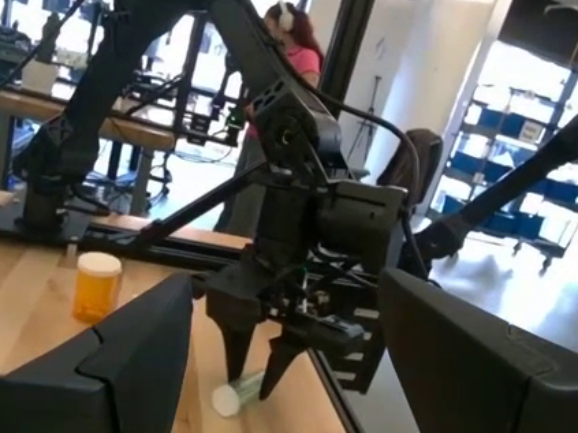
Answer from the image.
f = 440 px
which one is more distant pixel x=127, y=226 or pixel x=410, y=23

pixel x=410, y=23

Please verify whether the lens is less than 30 cm from pixel x=365, y=308. (yes/no)

no

I want to know how far pixel x=103, y=63 is from the camera. I need it in cm. No need to be exact.

~50 cm

depth of pixel x=525, y=75
I need it in cm. No need to be exact.

~454 cm

How far is pixel x=450, y=372 from me, looking through this camera (cm)? No need to be exact.

~8 cm

Can you measure pixel x=530, y=226 to pixel x=525, y=75 (cm)? No need to be exact.

~148 cm

